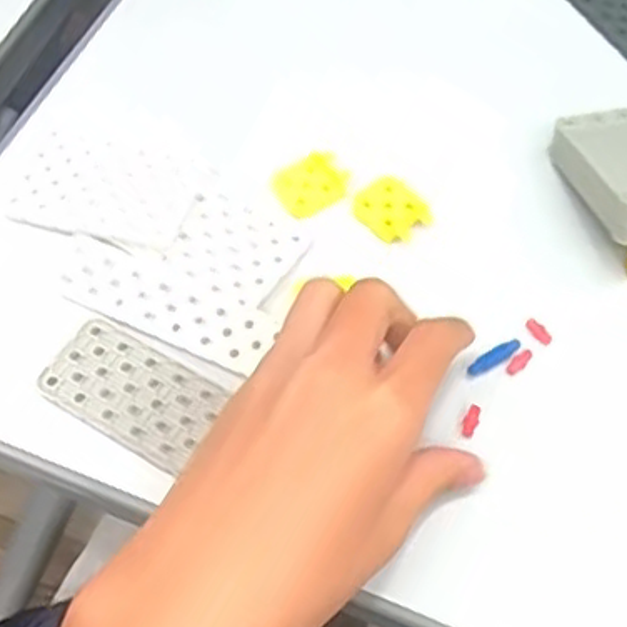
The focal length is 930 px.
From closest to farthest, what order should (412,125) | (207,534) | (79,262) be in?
(207,534)
(79,262)
(412,125)

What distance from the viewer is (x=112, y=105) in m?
0.415

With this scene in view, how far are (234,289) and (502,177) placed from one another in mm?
127

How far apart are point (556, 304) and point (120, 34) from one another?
0.779 ft

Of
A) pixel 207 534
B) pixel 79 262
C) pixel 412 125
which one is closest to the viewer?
pixel 207 534

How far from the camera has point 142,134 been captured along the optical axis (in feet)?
1.328

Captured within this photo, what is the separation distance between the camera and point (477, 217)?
390 mm

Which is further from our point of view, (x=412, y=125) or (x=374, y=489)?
(x=412, y=125)

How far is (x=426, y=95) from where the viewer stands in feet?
1.389

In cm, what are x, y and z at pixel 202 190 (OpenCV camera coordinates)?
(-4.6, -5.1, 39.1)

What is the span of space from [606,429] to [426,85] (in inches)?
7.02

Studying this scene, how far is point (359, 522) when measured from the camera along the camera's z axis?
0.873ft

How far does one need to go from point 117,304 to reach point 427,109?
164 mm

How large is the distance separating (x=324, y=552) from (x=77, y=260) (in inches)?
6.77

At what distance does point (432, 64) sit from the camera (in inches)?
17.12

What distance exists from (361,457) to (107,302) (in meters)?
0.147

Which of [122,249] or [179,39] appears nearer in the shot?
[122,249]

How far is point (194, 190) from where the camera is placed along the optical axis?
391mm

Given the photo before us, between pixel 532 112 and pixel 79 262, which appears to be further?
pixel 532 112

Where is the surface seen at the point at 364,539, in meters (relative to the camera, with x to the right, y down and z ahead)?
(0.015, 0.066, 0.269)

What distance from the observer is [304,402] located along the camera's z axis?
273mm

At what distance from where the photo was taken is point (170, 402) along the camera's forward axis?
34.9cm

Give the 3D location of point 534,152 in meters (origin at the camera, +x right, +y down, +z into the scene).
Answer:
(0.098, -0.071, 0.408)
